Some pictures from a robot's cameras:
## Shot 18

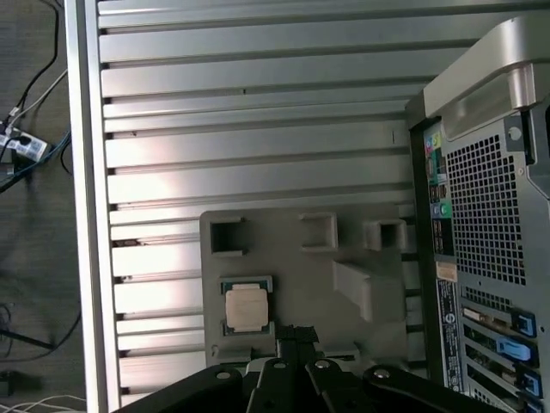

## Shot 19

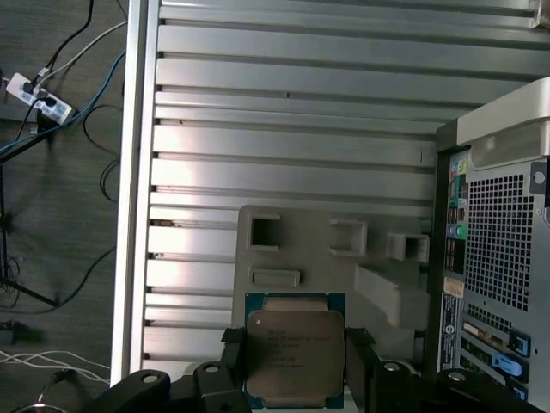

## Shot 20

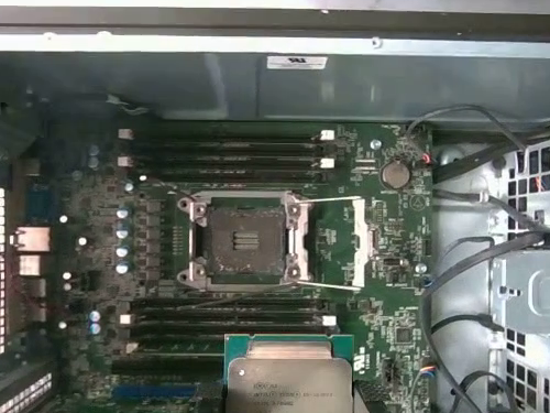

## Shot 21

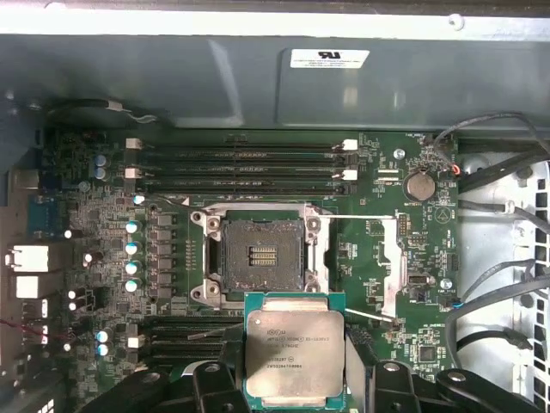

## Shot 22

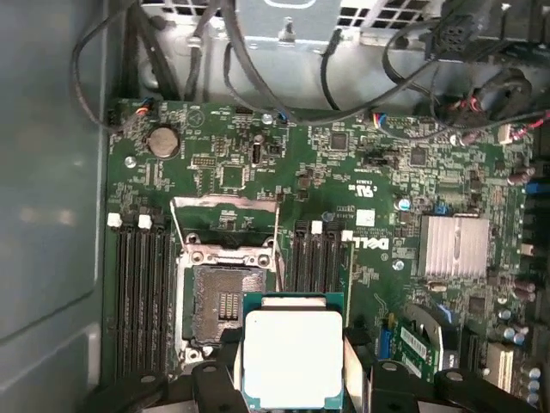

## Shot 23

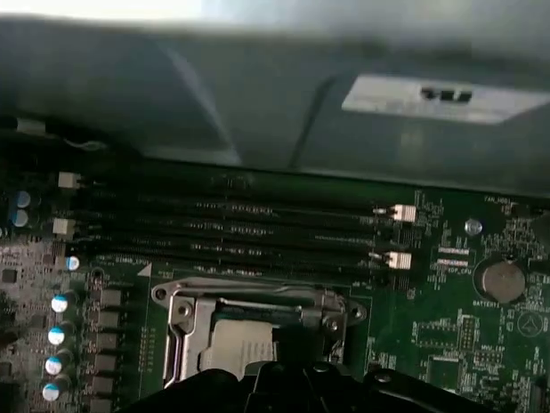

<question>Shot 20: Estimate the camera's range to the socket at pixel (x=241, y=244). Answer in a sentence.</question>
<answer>In camera coordinates, the socket at pixel (x=241, y=244) has a depth of 330 mm.</answer>
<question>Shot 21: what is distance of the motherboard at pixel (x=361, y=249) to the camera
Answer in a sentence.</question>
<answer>From where the picture was taken, the motherboard at pixel (x=361, y=249) is about 249 mm away.</answer>
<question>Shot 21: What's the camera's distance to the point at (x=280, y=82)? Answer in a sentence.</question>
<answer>The camera's distance to the point at (x=280, y=82) comes out to 165 mm.</answer>
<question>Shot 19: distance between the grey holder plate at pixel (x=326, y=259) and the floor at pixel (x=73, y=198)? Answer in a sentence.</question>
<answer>From the grey holder plate at pixel (x=326, y=259) to the floor at pixel (x=73, y=198) it is 1118 mm.</answer>
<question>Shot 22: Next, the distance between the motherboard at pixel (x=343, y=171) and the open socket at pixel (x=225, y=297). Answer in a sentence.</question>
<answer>The motherboard at pixel (x=343, y=171) and the open socket at pixel (x=225, y=297) are 125 mm apart.</answer>
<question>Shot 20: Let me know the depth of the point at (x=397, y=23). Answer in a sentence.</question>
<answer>The point at (x=397, y=23) appears at a camera distance of 191 mm.</answer>
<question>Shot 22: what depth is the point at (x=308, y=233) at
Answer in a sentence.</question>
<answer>The estimated depth of the point at (x=308, y=233) from the camera is 236 mm.</answer>
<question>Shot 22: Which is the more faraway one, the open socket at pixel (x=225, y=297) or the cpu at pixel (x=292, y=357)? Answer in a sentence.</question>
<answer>Between the cpu at pixel (x=292, y=357) and the open socket at pixel (x=225, y=297), the one that lies farther from the camera is the open socket.</answer>
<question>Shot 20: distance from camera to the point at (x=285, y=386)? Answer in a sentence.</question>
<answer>The camera sees the point at (x=285, y=386) at a depth of 142 mm.</answer>
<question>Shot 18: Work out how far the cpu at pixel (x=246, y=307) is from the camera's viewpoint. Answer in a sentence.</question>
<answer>In camera coordinates, the cpu at pixel (x=246, y=307) has a depth of 347 mm.</answer>
